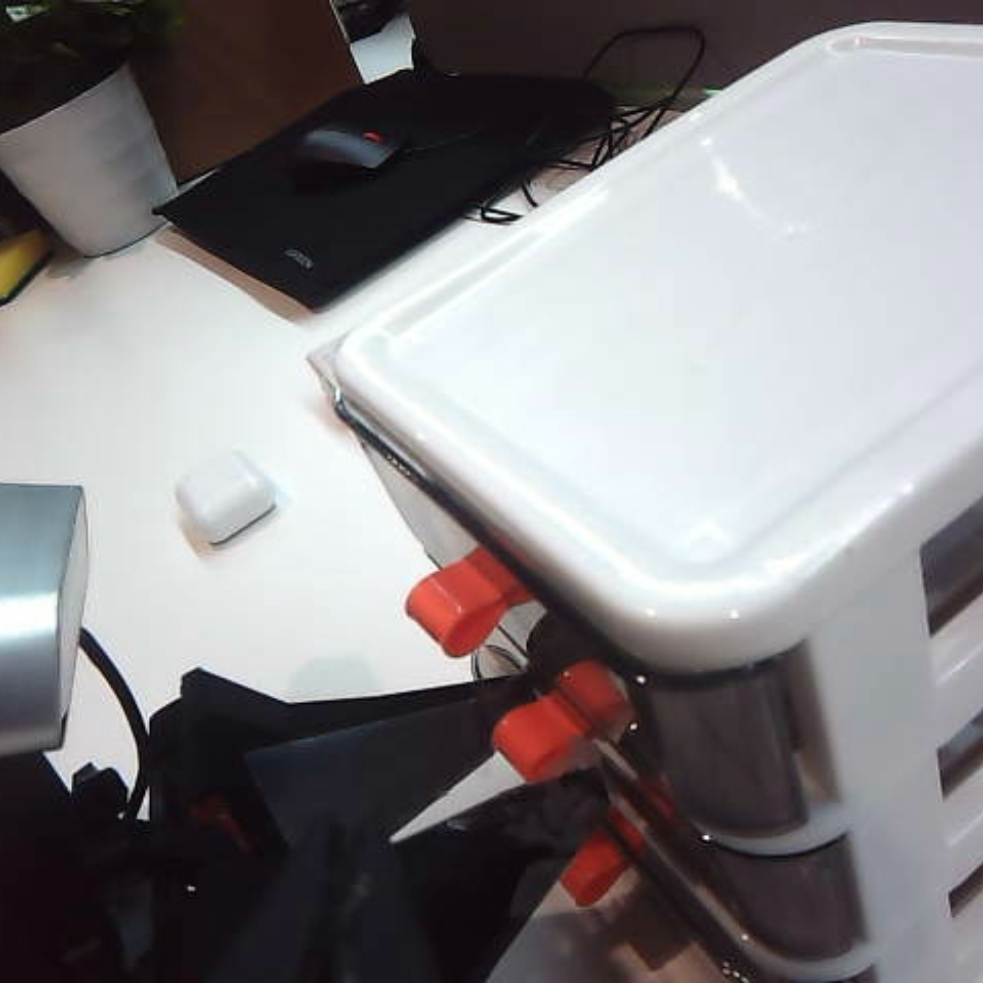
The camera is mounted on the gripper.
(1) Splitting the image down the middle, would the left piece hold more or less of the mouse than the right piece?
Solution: more
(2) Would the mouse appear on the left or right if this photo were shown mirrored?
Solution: right
